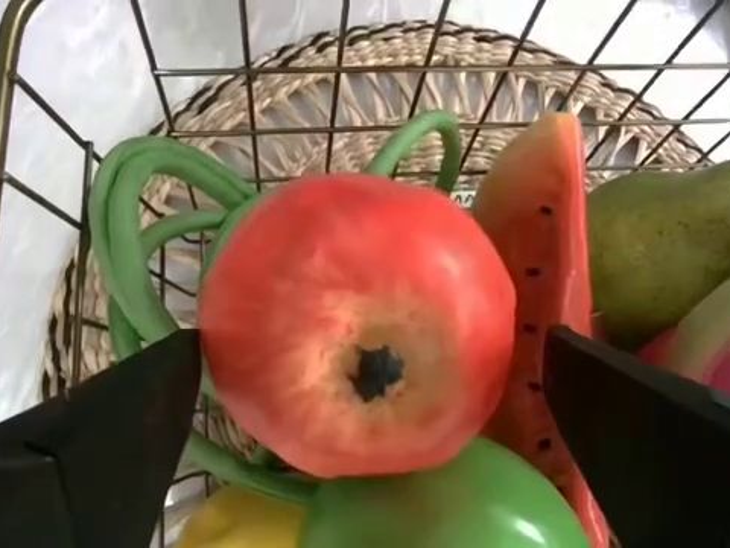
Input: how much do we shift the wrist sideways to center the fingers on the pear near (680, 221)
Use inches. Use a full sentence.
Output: The off-center distance of the pear near (680, 221) from the gripper centerline is 4 inches to the right.
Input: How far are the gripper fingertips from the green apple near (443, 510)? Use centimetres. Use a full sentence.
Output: From the end effector fingertips to the green apple near (443, 510) it is 3 centimetres.
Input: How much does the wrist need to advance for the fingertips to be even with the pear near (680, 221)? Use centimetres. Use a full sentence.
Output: The forward offset of the pear near (680, 221) from the gripper's fingertips along the gripper's axis is 6 centimetres.
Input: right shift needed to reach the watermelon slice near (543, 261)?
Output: Yes
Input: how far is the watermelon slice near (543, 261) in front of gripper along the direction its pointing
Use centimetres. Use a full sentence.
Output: In the gripper's forward direction, the gap from the tips to the watermelon slice near (543, 261) measures 4 centimetres.
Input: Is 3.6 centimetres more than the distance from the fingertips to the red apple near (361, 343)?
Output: Yes
